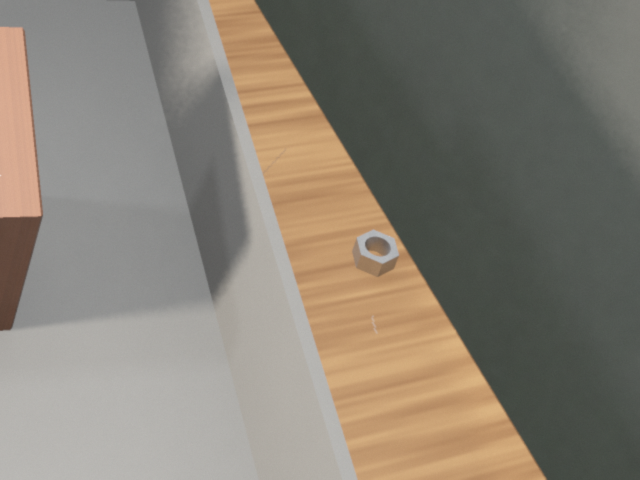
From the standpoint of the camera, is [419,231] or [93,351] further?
[419,231]

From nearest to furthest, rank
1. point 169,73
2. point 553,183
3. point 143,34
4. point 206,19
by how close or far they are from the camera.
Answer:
point 206,19, point 169,73, point 143,34, point 553,183

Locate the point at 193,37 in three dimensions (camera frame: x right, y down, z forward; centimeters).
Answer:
(-4.9, -7.9, 55.2)

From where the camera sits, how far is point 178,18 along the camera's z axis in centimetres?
57.4

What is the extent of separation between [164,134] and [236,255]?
11.0 centimetres

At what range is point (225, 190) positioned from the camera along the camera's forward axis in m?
0.515

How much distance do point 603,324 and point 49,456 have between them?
37.7cm

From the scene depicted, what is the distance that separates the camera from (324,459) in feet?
1.381

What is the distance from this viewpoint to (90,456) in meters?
0.479

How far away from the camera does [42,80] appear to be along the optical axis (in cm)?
60.1

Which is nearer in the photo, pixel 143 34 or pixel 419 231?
pixel 143 34

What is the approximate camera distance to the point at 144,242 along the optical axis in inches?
21.69

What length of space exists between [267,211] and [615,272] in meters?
0.323

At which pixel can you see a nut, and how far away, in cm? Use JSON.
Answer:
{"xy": [376, 245], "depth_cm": 57.7}

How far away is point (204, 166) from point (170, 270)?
0.138 ft

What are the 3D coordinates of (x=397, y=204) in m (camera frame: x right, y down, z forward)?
(0.052, -0.024, 0.943)

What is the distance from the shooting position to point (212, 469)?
48.6cm

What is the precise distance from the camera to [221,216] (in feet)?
1.711
